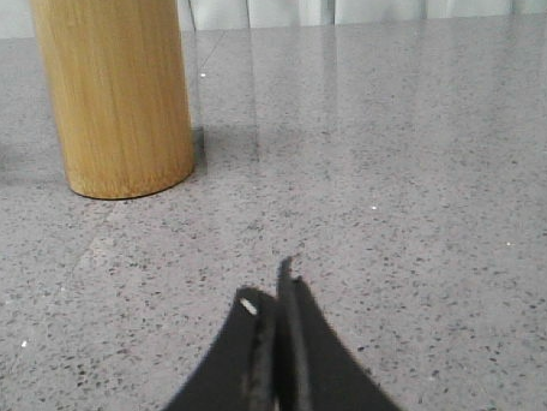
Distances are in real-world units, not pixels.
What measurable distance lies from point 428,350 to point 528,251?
86 millimetres

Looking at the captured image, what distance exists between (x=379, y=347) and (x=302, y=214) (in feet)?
0.348

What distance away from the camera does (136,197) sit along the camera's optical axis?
1.145 feet

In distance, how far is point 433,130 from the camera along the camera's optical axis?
41.5cm

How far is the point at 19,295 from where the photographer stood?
27.2 centimetres

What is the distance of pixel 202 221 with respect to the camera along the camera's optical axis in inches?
12.61

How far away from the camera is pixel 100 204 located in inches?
13.52

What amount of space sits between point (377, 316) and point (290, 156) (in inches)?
6.50

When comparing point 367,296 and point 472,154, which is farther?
point 472,154

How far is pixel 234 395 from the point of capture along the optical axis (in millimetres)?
78

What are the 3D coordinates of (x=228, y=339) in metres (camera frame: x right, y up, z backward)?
(-0.007, -0.021, -0.092)

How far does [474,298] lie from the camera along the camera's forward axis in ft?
0.827

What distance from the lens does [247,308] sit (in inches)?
4.04

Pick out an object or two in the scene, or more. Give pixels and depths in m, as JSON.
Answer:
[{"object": "holder", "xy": [112, 73], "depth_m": 0.313}]

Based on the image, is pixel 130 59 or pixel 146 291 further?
pixel 130 59

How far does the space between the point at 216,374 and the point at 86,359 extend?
167 mm

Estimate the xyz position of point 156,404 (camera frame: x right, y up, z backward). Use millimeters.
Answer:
(-41, -69, -212)

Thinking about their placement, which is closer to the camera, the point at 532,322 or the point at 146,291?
the point at 532,322
